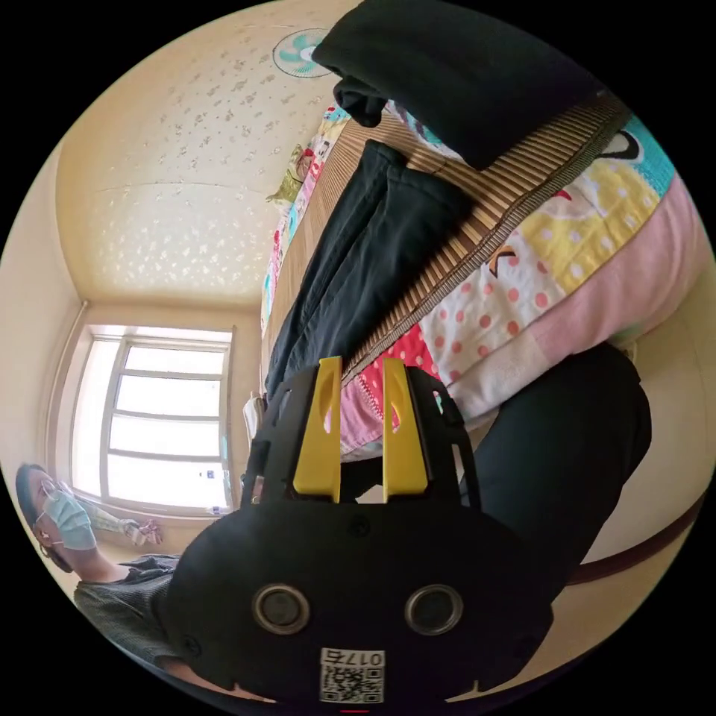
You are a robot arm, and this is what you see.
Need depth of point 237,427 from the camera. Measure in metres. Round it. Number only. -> 1.7
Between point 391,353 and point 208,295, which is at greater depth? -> point 208,295
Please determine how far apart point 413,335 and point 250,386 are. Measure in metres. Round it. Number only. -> 2.1
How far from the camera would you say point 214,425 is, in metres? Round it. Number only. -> 1.8
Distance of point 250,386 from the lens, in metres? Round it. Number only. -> 2.0
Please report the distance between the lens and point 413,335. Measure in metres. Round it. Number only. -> 0.2
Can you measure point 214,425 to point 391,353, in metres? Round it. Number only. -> 2.2
